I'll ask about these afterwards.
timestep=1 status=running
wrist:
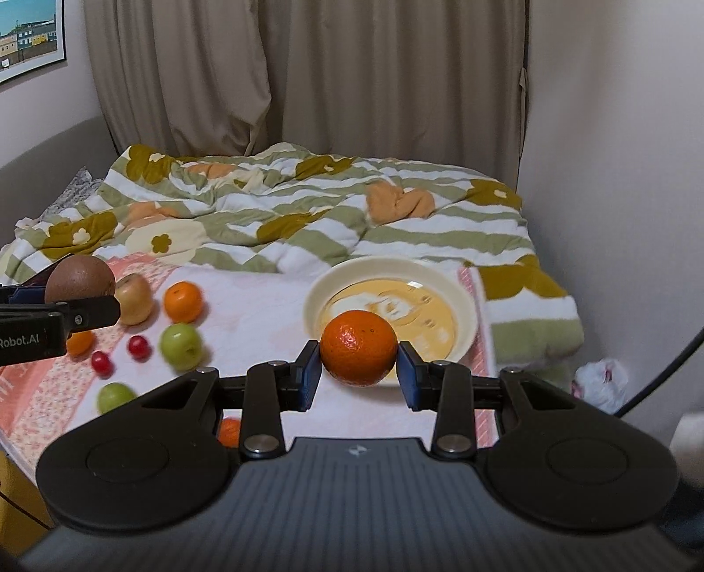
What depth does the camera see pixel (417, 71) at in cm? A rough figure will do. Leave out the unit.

119

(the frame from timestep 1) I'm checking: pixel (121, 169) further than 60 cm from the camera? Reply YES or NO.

YES

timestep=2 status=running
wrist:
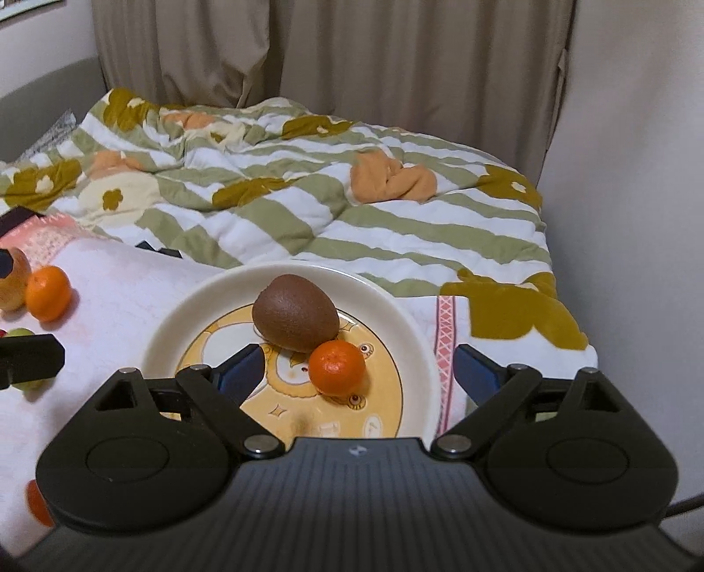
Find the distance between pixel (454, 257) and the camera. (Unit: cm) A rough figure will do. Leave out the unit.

61

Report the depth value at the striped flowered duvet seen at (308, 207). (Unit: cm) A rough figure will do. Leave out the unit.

65

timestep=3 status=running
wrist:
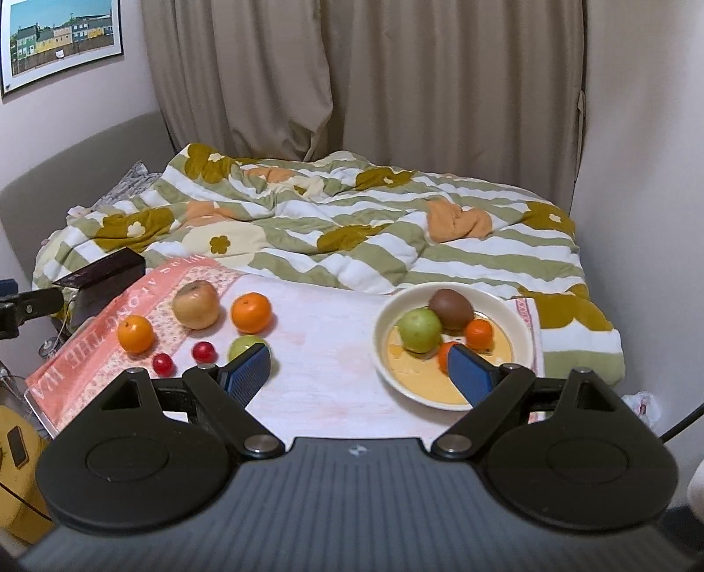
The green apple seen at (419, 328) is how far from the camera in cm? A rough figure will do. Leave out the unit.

37

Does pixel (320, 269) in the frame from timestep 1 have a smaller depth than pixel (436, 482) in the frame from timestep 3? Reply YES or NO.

NO

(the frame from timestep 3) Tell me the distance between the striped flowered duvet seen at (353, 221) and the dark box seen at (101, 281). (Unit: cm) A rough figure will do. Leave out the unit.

88

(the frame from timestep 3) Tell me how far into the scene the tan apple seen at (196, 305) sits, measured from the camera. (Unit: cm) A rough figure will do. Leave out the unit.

41

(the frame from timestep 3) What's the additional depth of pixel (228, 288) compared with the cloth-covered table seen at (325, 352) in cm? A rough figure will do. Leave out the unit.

11

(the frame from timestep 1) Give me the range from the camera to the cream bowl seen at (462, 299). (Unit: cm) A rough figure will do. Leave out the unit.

38

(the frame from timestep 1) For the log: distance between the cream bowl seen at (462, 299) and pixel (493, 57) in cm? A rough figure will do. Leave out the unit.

124

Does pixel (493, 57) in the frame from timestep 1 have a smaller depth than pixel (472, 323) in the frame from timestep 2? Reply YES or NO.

NO

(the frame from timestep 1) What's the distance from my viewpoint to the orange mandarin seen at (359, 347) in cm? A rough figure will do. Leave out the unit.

13

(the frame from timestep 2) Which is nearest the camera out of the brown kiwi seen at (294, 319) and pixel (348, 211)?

brown kiwi seen at (294, 319)

